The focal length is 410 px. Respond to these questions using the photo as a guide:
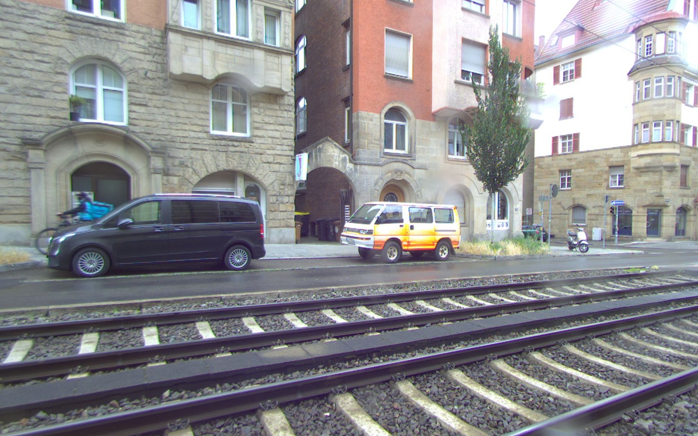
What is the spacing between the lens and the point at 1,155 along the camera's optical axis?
1226cm

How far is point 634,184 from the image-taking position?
32.1 meters

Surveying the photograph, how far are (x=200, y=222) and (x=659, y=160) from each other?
114ft

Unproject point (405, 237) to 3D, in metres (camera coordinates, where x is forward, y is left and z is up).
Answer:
(13.50, -1.92, -0.64)

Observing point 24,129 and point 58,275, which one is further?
point 24,129

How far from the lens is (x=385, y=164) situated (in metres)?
18.6

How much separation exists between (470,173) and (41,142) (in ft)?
58.2

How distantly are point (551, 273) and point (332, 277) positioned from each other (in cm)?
608

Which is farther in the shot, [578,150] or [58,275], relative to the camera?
[578,150]

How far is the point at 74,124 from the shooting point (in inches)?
502

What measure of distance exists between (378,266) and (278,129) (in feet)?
22.6

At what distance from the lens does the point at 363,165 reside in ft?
59.0

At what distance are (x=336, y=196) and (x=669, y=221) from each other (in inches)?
1149

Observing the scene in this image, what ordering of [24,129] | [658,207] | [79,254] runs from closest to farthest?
[79,254] → [24,129] → [658,207]

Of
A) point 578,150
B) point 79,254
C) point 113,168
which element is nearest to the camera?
point 79,254

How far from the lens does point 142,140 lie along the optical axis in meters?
13.6

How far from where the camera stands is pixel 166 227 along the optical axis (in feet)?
32.7

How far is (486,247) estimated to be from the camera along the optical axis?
51.3ft

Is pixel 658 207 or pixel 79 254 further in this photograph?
pixel 658 207

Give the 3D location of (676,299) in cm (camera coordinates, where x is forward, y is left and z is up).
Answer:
(790, -665, -159)

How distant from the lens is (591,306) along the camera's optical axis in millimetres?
6702

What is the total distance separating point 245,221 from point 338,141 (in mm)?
9452

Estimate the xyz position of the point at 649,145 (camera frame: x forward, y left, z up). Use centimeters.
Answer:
(3075, -2356, 548)
